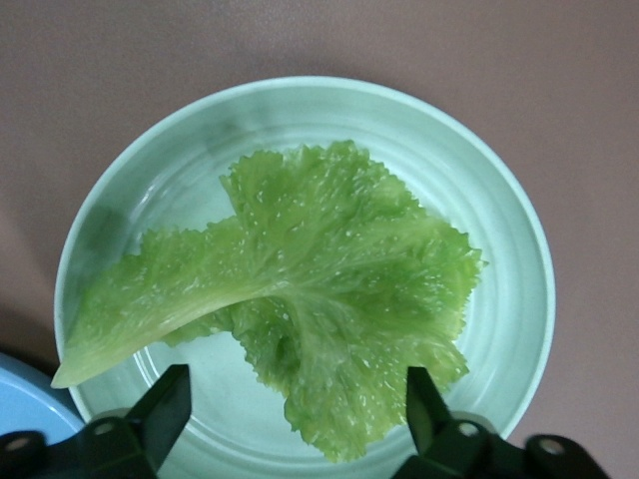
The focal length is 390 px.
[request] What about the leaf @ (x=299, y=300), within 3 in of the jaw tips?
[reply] yep
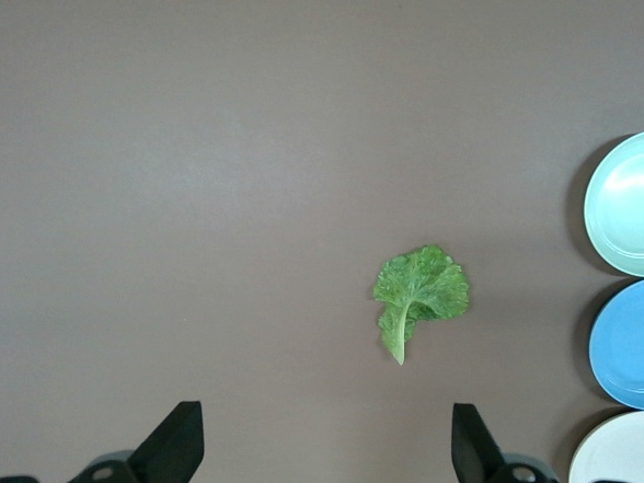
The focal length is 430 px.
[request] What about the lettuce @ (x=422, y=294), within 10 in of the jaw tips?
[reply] nope
